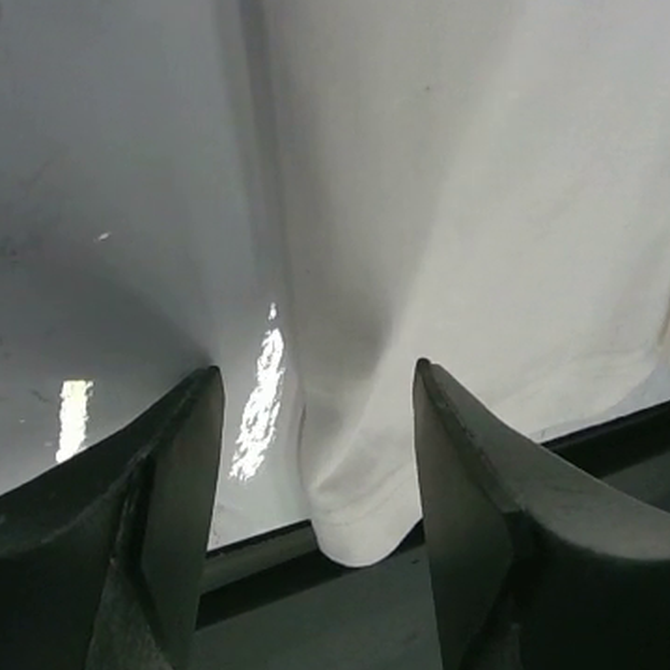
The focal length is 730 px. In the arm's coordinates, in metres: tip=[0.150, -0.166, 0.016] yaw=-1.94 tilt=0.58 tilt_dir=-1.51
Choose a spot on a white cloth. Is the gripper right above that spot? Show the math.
White cloth: at (523, 32)
Where the gripper would land: (283, 348)
Offset right in the image: about 0.054 m
Offset up in the image: about 0.060 m
Image right, in the arm's axes = (cos(yaw), sin(yaw)) = (cos(-1.94), sin(-1.94)) = (-0.361, -0.933)
Image up, in the arm's axes = (-sin(yaw), cos(yaw)) = (0.933, -0.361)
Move = offset right * image right + offset up * image up = 0.054 * (-0.361, -0.933) + 0.060 * (0.933, -0.361) = (0.036, -0.072) m
Goal = tip + move = (0.150, -0.166) + (0.036, -0.072) = (0.186, -0.238) m
Length of the move = sqrt(0.036^2 + (-0.072)^2) = 0.080 m
Lined up (within 0.02 m)? 0.080 >= 0.02, so no
